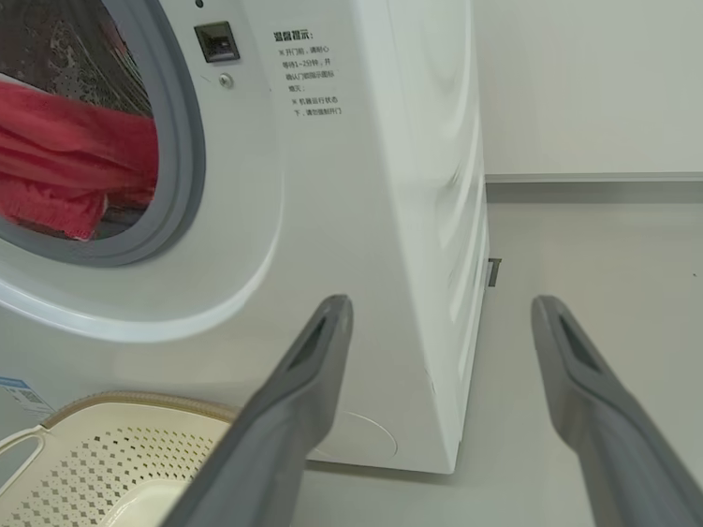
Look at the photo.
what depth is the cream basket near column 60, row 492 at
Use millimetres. 523 millimetres or so.
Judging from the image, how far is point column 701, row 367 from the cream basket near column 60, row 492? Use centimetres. Just about 78.0 centimetres.
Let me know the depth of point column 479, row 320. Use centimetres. 70.3 centimetres, roughly.
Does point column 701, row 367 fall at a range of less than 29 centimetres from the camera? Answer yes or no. no
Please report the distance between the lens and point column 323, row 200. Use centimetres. I'd say 31.4 centimetres.
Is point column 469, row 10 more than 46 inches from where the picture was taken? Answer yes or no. no
